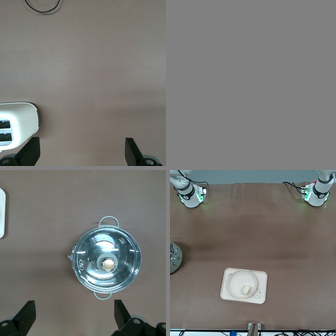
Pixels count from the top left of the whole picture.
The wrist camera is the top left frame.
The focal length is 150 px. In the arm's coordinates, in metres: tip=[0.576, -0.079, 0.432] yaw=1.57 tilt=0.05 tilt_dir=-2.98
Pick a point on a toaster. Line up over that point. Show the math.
Toaster: pixel (2, 125)
Spot straight below the gripper: (90, 103)
Error right in the picture ≈ -0.292 m
Error up in the picture ≈ -0.058 m
Picture right, in the arm's axes = (cos(yaw), sin(yaw)) = (cos(1.57), sin(1.57)) = (0.001, 1.000)
Picture up, in the arm's axes = (-sin(yaw), cos(yaw)) = (-1.000, 0.001)
Move = error right × picture right + error up × picture up = -0.292 × (0.001, 1.000) + (-0.058) × (-1.000, 0.001) = (0.058, -0.292) m
Target = tip + move = (0.576, -0.079) + (0.058, -0.292) = (0.634, -0.371) m
Distance to move = √(0.058² + (-0.292)²) = 0.298 m
Lined up before the move (within 0.02 m)? 0.298 ≥ 0.02, so no
